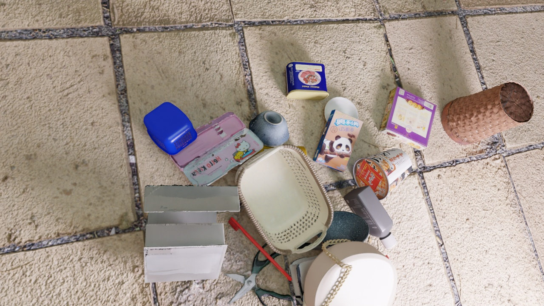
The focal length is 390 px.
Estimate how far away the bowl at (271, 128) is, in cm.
100.9
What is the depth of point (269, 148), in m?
0.984
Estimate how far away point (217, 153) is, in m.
0.939
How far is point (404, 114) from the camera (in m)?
1.141
